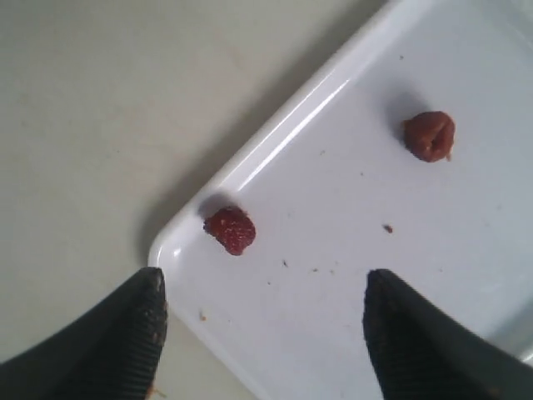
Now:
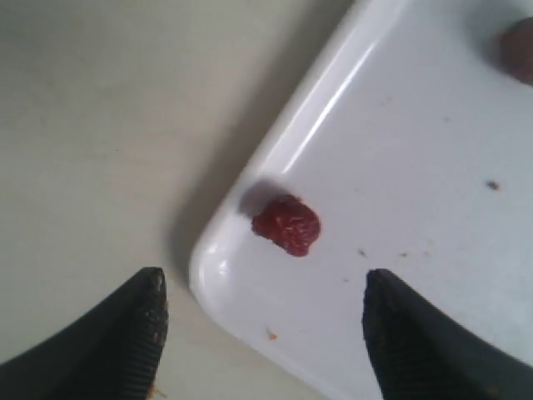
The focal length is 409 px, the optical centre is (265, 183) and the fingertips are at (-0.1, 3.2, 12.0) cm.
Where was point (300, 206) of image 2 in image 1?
[243, 217]
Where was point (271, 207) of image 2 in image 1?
[220, 212]
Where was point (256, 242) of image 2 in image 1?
[204, 238]
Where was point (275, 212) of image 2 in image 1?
[222, 215]
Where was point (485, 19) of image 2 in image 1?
[398, 108]
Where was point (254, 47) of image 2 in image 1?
[234, 96]
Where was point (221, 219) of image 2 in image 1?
[183, 217]
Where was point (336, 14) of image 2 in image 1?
[297, 83]
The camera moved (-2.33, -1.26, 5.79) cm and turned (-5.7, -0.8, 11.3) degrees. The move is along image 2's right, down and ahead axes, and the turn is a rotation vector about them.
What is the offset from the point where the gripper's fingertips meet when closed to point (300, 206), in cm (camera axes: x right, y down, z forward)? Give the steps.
Same point in image 1: (243, 217)
Lens distortion: small
Corrected for the turn = (243, 217) rotated by (5.7, 0.8, -11.3) degrees = (252, 180)
Parallax in x = 252 - 300 = -48 px
Pixels from centre = 252 - 265 = -13 px
Depth = (focal length * move right - pixels from centre * move ahead) / parallax = (409 * (-2.33) - (-13) * 5.79) / (-48) = (-952.97 - (-75.27)) / (-48) = -877.7 / (-48) = 18.3 cm
Right of the camera = (x - centre x) * depth / focal length = (300 - 265) * 18.3 / 409 = 1.6 cm
Down from the camera = (y - centre y) * depth / focal length = (206 - 183) * 18.3 / 409 = 1.0 cm
From the fingertips = (right, down, depth) - fingertips = (1.6, 1.0, 18.3) - (-0.1, 3.2, 12.0) = (1.7, -2.2, 6.3) cm
Between the fingers? no
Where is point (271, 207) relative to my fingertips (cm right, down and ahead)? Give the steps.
Same point in image 1: (220, 212)
Lens distortion: small
Corrected for the turn = (220, 212) rotated by (5.7, 0.8, -11.3) degrees = (228, 179)
Parallax in x = 228 - 271 = -43 px
Pixels from centre = 228 - 265 = -37 px
Depth = (focal length * move right - pixels from centre * move ahead) / parallax = (409 * (-2.33) - (-37) * 5.79) / (-43) = (-952.97 - (-214.23)) / (-43) = -738.74 / (-43) = 17.2 cm
Right of the camera = (x - centre x) * depth / focal length = (271 - 265) * 17.2 / 409 = 0.3 cm
Down from the camera = (y - centre y) * depth / focal length = (207 - 183) * 17.2 / 409 = 1.0 cm
From the fingertips = (right, down, depth) - fingertips = (0.3, 1.0, 17.2) - (-0.1, 3.2, 12.0) = (0.4, -2.2, 5.2) cm
Between the fingers? no
